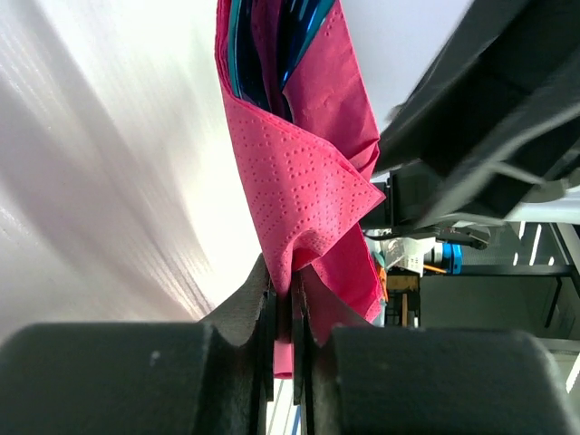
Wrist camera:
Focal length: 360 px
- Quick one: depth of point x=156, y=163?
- Close to 159 millimetres.
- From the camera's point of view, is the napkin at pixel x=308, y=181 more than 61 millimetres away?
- yes
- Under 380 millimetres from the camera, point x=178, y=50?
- yes
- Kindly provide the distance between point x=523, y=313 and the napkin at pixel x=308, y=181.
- 6065 millimetres
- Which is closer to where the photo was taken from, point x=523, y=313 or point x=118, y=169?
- Point x=118, y=169 is nearer.
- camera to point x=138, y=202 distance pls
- Somewhere near 148 millimetres.
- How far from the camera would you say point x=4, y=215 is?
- I'd say 100 millimetres.
